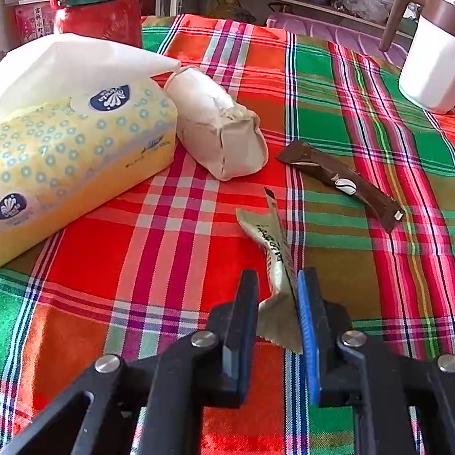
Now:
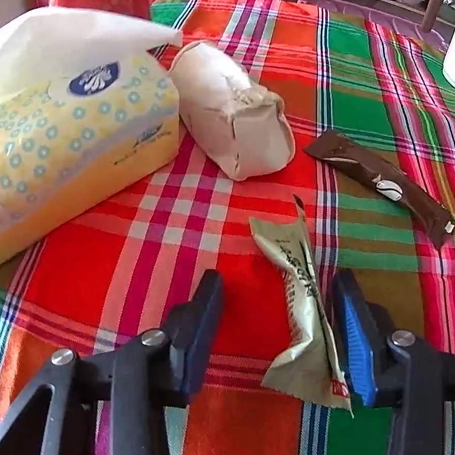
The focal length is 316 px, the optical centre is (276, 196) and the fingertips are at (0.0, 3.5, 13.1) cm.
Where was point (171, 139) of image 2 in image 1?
[169, 148]
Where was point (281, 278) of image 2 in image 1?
[262, 253]
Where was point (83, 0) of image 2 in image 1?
[88, 27]
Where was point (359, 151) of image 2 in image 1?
[321, 156]
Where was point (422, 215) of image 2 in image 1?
[374, 206]
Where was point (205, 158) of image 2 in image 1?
[195, 163]
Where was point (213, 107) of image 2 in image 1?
[203, 122]
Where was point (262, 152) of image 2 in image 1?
[243, 159]
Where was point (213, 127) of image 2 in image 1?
[204, 138]
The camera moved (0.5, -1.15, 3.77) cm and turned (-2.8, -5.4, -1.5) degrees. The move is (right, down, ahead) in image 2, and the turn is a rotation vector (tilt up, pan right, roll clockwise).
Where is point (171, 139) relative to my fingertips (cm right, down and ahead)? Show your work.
Same point in image 1: (169, 148)
Lens distortion: small
With the camera's turn undone = (169, 148) rotated by (2.8, 5.4, 1.5) degrees = (202, 131)
Disparity in x = 202 - 171 = 31 px
Pixels from centre = 202 - 276 = -74 px
Depth = (focal length * move right - pixels from centre * move ahead) / disparity = (316 * 0.5 - (-74) * 3.77) / 31 = (158 - (-278.98)) / 31 = 436.98 / 31 = 14.1 cm
Right of the camera ~ -4.9 cm
Down from the camera ~ -2.6 cm
From the fingertips = (right, down, depth) - fingertips = (-4.9, -2.6, 14.1) - (0.0, 3.5, 13.1) = (-4.9, -6.1, 1.0) cm
If I closed now, would that point be between the fingertips? no
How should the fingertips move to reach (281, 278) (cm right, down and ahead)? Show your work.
Same point in image 1: (262, 253)
Lens distortion: small
With the camera's turn undone = (262, 253) rotated by (2.8, 5.4, 1.5) degrees = (291, 237)
Disparity in y = 237 - 278 = -41 px
Pixels from centre = 237 - 196 = 41 px
Depth = (focal length * move down - pixels from centre * move ahead) / disparity = (316 * (-1.15) - 41 * 3.77) / (-41) = (-363.4 - 154.57) / (-41) = -517.97 / (-41) = 12.6 cm
Right of the camera = (x - centre x) * depth / focal length = (281 - 276) * 12.6 / 316 = 0.2 cm
Down from the camera = (y - centre y) * depth / focal length = (278 - 196) * 12.6 / 316 = 3.3 cm
From the fingertips = (right, down, depth) - fingertips = (0.2, 3.3, 12.6) - (0.0, 3.5, 13.1) = (0.2, -0.2, -0.5) cm
If I closed now, would that point be between the fingertips? yes
